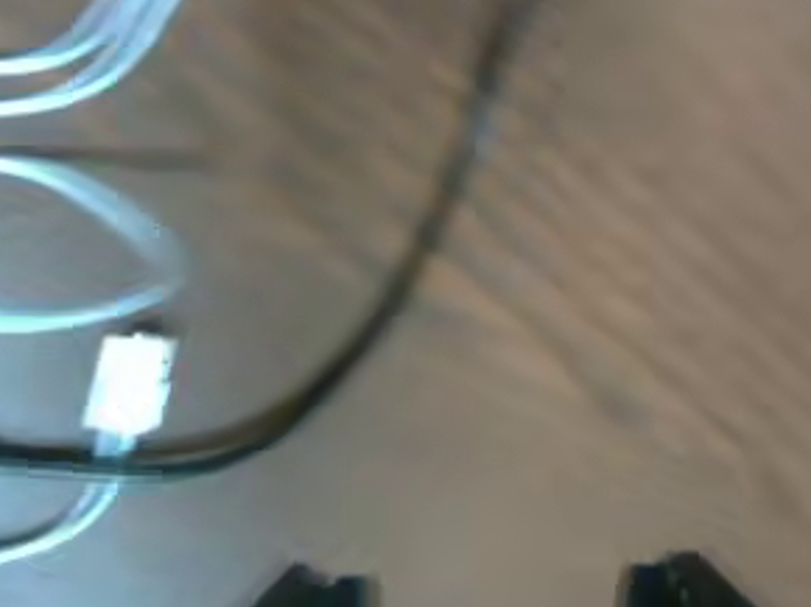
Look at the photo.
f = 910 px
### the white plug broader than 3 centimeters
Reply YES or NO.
NO

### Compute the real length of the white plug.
The true length of the white plug, not its pixel size, is 3 centimeters.

